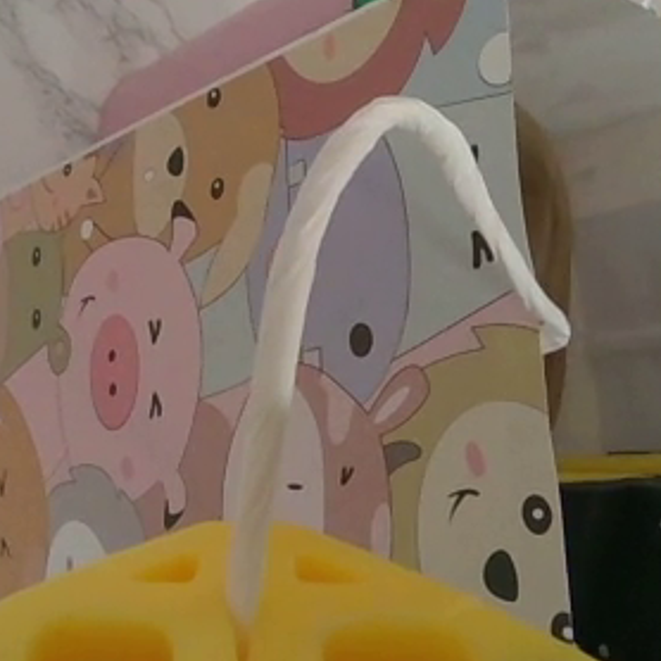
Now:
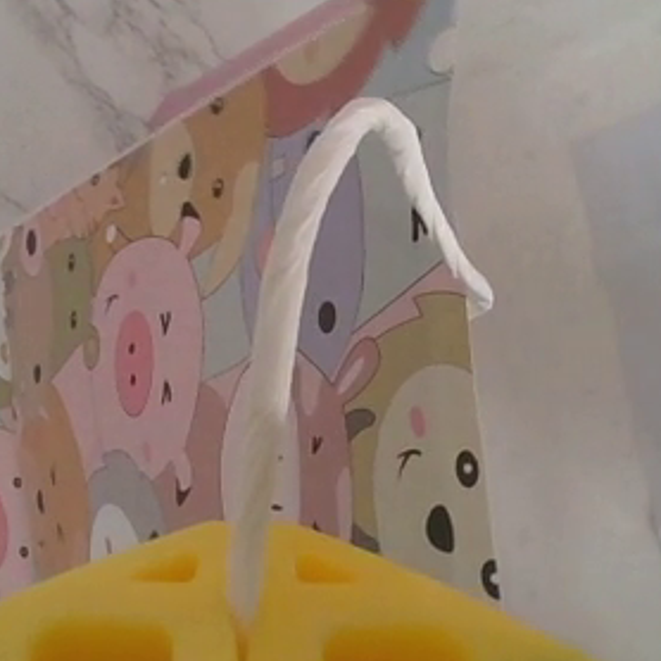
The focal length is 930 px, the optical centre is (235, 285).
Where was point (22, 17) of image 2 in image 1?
out of view
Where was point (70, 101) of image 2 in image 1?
[14, 83]
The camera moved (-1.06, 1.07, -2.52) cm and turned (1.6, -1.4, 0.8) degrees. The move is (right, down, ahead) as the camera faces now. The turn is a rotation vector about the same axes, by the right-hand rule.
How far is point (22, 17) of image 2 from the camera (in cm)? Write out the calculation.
In image 1: out of view, so can't triangulate
Depth by eye ≈ 43.3 cm
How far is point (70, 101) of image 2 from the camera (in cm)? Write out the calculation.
In image 1: (14, 83)
Lens distortion: small
Without the rotation = (14, 83) rotated by (-1.6, 1.4, -0.8) degrees = (36, 114)
Disparity in x = 36 - 70 = -34 px
Pixels from centre = 36 - 235 = -199 px
Depth = (focal length * move right - pixels from centre * move ahead) / disparity = (930 * (-1.06) - (-199) * (-2.52)) / (-34) = (-985.8 - 501.48) / (-34) = -1487.28 / (-34) = 43.7 cm
